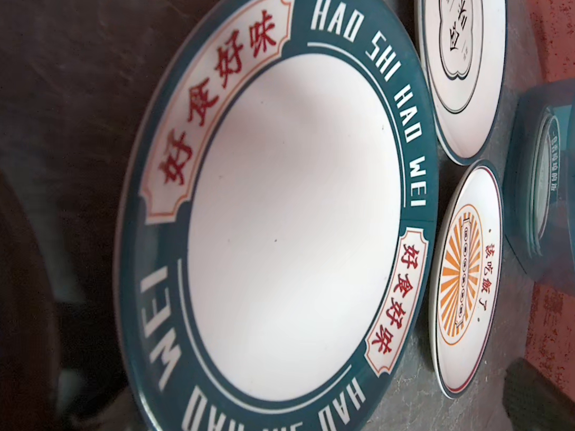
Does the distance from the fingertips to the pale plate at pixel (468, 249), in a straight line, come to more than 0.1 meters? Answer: Yes
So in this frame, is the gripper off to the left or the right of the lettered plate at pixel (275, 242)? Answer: Right
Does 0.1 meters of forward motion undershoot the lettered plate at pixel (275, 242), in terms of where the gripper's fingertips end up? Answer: No
